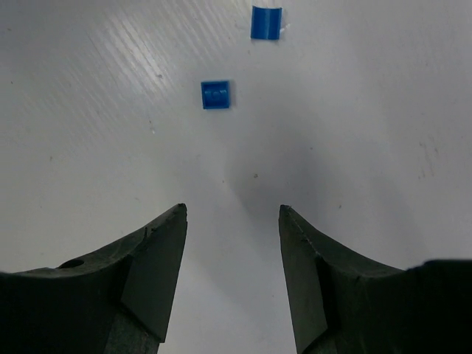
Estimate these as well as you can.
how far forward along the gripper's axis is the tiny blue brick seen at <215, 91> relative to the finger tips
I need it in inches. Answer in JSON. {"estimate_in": 2.6}
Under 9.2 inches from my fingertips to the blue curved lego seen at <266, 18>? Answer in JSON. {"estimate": true}
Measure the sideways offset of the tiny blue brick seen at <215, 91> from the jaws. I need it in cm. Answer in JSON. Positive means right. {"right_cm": -1.1}
